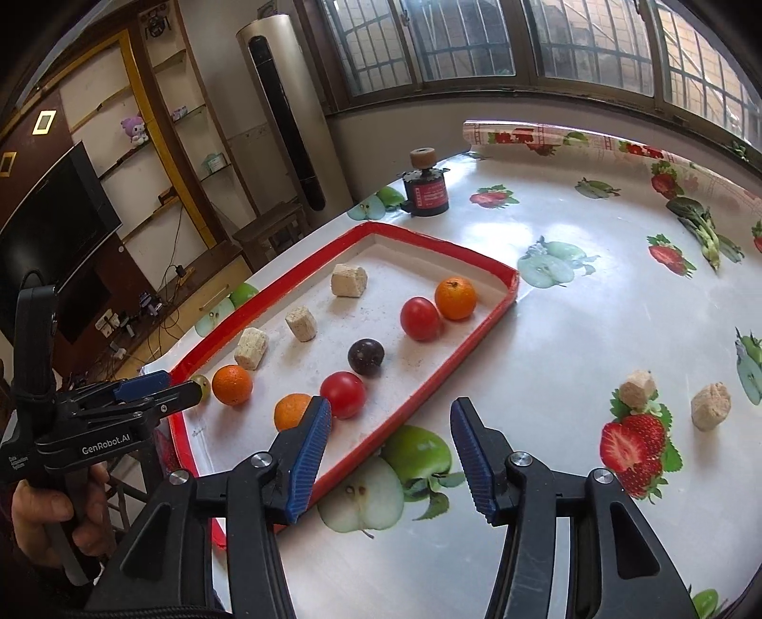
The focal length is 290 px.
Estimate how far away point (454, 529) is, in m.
0.135
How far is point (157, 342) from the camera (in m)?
1.305
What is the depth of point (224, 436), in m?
0.209
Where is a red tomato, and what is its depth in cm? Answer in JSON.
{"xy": [342, 390], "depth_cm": 18.7}
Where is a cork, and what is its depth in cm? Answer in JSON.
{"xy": [422, 157], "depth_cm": 32.6}
